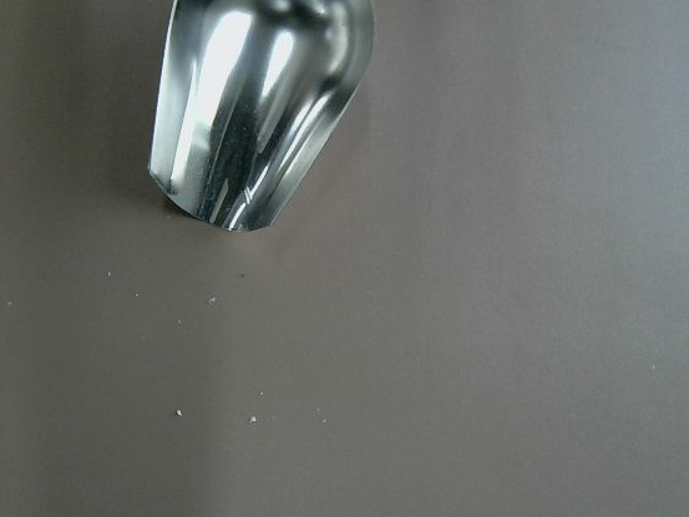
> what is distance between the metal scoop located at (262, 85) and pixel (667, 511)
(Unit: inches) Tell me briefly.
The distance separating the metal scoop located at (262, 85) and pixel (667, 511) is roughly 12.5 in.
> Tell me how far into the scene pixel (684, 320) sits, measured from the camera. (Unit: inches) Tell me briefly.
The estimated depth of pixel (684, 320) from the camera is 12.7 in.
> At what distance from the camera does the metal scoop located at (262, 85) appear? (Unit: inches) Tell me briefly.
The camera is separated from the metal scoop located at (262, 85) by 11.3 in.
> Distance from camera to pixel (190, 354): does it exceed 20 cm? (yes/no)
yes
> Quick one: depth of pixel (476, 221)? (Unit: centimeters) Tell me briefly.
The depth of pixel (476, 221) is 31.6 cm.
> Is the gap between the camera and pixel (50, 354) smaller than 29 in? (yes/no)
yes
